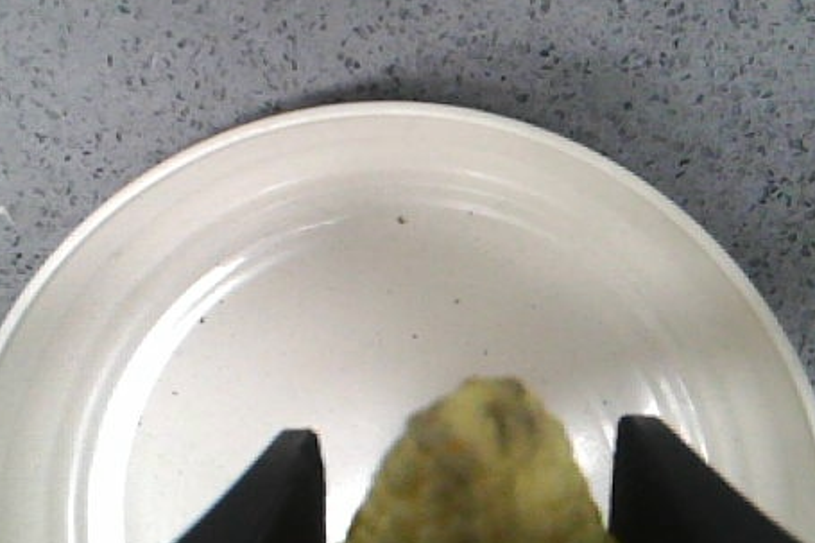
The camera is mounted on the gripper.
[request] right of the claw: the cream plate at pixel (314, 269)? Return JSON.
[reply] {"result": false}
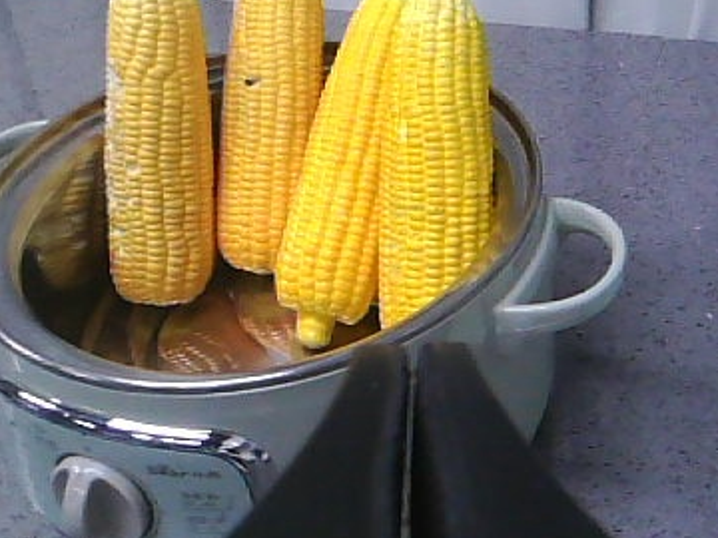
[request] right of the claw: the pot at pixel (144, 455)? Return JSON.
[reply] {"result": false}
